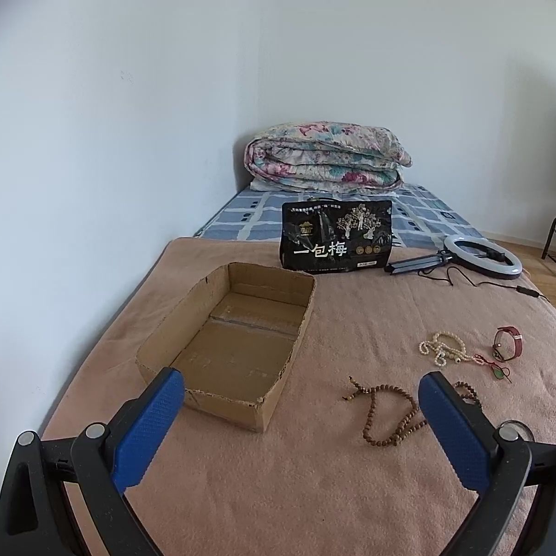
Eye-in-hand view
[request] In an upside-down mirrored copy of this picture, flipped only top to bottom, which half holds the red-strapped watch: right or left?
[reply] Right
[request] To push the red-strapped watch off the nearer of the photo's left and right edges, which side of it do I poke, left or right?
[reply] Left
